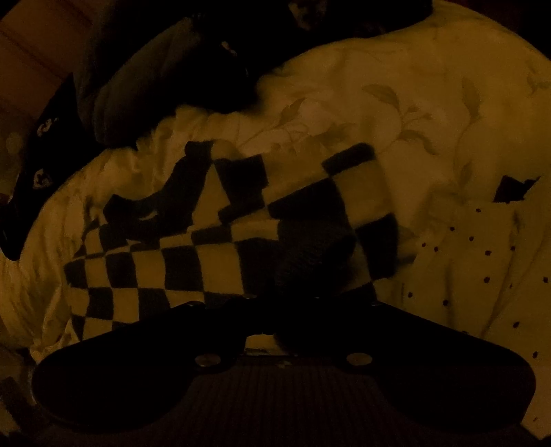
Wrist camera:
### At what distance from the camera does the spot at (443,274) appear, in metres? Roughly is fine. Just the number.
0.14

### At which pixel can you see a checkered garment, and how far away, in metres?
(193,254), 0.23 m

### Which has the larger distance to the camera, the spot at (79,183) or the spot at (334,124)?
spot at (79,183)

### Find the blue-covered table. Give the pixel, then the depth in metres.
not in frame

